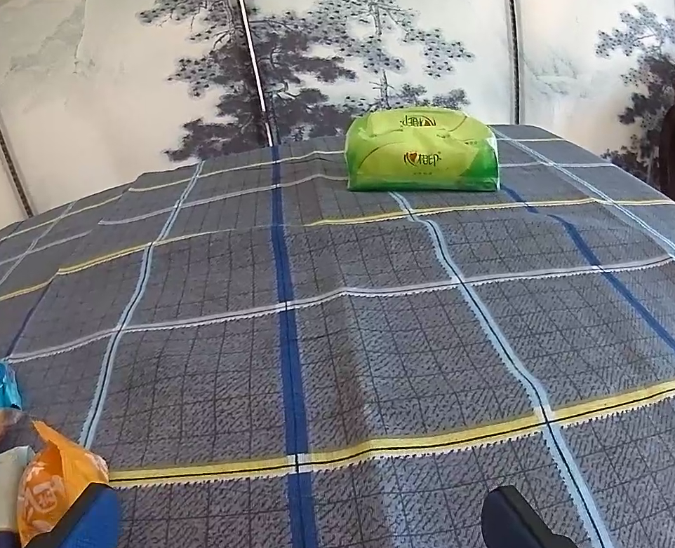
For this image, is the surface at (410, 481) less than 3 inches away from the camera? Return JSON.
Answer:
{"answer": false}
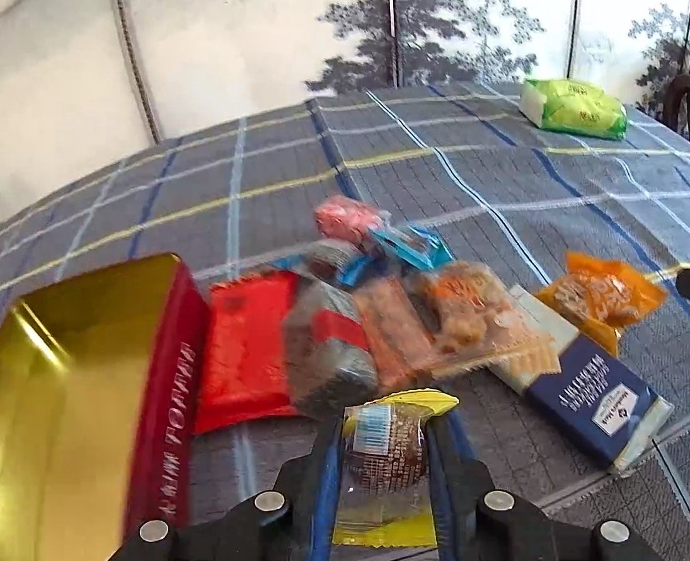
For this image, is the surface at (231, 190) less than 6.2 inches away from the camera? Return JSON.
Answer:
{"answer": false}
